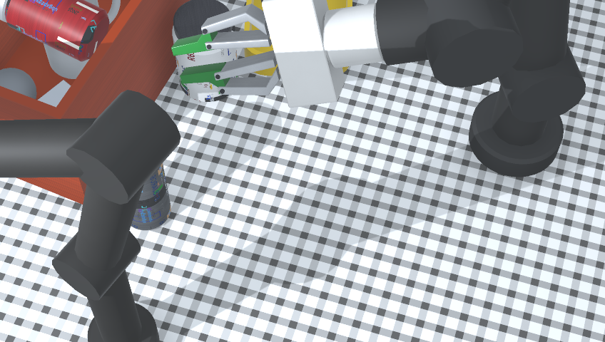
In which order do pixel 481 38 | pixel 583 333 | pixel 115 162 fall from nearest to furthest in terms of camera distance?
pixel 115 162 < pixel 481 38 < pixel 583 333

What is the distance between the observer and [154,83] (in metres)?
1.27

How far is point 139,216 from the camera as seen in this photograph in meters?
1.16

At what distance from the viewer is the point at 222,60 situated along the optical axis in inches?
48.21

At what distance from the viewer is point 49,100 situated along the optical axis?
4.036ft

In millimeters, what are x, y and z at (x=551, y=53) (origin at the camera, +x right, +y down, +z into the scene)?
(248, -117, 1075)

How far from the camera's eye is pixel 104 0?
4.486 feet

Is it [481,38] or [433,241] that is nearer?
[481,38]

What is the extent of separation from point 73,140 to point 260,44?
28.4 centimetres

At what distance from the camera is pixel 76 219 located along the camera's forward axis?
120.0 centimetres

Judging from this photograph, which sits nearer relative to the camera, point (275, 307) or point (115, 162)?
point (115, 162)

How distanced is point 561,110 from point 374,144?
224mm

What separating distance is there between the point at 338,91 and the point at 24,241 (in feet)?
1.38

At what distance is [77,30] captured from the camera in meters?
1.15

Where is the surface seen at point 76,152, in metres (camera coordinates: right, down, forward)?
(-0.149, -0.012, 0.713)

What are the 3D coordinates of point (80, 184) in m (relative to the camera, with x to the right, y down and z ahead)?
(-0.240, 0.014, 1.169)

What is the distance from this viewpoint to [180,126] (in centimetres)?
126.8

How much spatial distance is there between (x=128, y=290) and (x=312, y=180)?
0.990 ft

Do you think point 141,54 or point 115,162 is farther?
point 141,54

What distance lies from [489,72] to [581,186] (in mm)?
350

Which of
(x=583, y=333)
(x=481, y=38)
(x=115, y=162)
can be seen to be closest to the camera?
(x=115, y=162)

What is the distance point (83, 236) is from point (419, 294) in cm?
42.0

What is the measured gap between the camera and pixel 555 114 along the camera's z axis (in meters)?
1.15
